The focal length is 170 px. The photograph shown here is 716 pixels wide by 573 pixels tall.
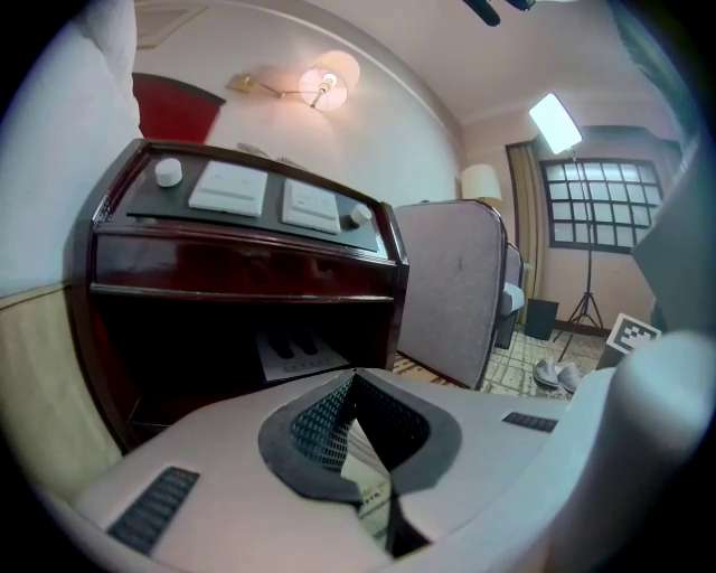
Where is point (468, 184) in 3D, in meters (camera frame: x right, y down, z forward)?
(1.213, -1.047, 1.460)

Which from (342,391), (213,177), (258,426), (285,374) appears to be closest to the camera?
(258,426)

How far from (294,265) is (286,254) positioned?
0.056ft

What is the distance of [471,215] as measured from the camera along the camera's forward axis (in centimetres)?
48.3

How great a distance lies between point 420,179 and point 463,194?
801mm

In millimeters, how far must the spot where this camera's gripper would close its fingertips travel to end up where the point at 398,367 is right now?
594

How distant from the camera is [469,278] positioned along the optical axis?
490 mm

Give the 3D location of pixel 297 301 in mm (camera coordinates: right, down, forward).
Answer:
(-73, 25, 210)

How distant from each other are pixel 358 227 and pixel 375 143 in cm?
98.8

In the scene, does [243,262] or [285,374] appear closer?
[243,262]

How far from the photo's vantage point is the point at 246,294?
174mm

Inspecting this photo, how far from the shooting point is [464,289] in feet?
1.646

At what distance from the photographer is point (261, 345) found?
1.329 feet

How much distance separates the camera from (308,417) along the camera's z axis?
0.060 m

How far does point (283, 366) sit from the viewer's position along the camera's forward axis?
33.8cm

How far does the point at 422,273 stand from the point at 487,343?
34.5cm

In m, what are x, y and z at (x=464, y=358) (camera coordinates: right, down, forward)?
(0.368, 0.256, 0.479)

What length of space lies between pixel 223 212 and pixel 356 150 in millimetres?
948

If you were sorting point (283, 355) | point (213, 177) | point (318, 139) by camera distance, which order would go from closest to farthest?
point (213, 177) < point (283, 355) < point (318, 139)

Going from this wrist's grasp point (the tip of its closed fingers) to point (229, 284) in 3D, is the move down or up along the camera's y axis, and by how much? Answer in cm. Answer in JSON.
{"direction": "up", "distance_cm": 5.0}

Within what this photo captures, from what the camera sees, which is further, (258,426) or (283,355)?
(283,355)

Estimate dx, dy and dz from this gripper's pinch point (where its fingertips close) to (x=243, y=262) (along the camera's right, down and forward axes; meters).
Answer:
(-0.132, -0.075, 0.060)

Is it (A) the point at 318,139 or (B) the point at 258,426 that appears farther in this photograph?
(A) the point at 318,139

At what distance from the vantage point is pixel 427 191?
1255 millimetres

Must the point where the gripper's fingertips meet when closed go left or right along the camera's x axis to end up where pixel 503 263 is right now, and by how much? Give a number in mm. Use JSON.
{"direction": "right", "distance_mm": 443}

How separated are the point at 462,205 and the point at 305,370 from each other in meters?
0.694

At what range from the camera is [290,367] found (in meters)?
0.339
